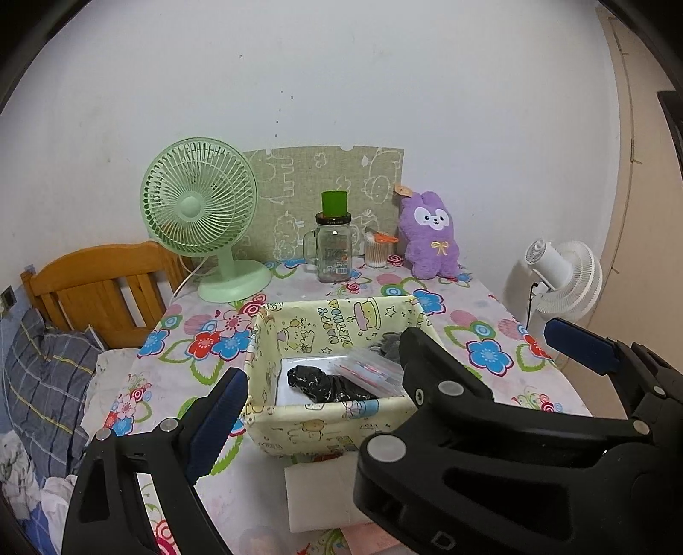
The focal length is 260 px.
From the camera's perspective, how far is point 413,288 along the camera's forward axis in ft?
1.75

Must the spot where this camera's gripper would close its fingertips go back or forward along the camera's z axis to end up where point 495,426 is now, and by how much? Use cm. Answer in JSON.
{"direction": "back", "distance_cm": 8.0}

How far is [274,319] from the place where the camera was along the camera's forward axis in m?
0.31

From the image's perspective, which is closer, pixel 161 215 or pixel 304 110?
pixel 161 215

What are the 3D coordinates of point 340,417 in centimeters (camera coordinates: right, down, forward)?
(-0.3, 9.3, 19.1)

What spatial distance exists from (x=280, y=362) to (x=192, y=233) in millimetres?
254

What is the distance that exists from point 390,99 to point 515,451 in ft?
2.18

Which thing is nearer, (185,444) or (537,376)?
(185,444)

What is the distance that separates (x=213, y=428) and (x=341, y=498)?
170 millimetres

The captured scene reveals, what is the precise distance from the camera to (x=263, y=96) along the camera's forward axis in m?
0.44

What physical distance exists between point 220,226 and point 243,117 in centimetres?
30.1

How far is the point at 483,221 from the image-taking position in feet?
2.20

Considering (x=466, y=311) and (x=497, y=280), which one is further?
(x=497, y=280)

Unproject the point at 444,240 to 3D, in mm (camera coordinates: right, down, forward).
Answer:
(225, -130, 550)

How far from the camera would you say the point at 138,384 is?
0.957 ft

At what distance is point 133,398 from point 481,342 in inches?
21.60

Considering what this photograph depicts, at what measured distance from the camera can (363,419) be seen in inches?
7.91

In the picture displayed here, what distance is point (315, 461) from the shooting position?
0.768 ft

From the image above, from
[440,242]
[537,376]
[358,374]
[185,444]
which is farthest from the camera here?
[440,242]

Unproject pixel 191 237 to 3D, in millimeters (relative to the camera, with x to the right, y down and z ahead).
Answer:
(-253, -101, 374)

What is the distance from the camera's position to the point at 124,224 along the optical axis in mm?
512

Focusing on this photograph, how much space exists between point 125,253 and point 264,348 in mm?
604

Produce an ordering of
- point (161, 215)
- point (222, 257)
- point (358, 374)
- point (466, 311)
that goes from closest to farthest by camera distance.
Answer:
point (358, 374)
point (161, 215)
point (466, 311)
point (222, 257)

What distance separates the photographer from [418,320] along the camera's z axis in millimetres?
296

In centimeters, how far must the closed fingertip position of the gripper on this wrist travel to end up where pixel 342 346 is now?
21.2

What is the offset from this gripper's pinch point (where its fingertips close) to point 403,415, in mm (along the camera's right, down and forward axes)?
(51, 66, 76)

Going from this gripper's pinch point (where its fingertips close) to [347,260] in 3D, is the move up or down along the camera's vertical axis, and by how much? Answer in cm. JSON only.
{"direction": "up", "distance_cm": 11.1}
